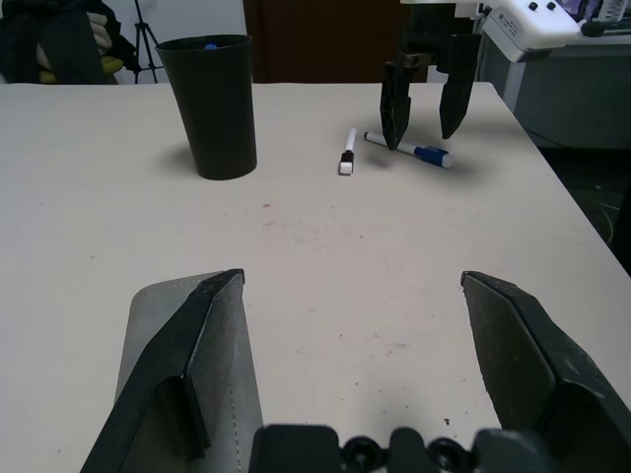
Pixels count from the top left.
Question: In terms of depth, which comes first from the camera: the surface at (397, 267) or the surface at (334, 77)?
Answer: the surface at (397, 267)

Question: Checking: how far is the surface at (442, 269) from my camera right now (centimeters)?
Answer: about 24.3 cm

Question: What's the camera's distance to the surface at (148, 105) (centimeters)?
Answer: about 59.7 cm

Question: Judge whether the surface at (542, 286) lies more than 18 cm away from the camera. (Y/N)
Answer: Y

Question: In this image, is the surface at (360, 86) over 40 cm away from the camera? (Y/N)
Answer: Y

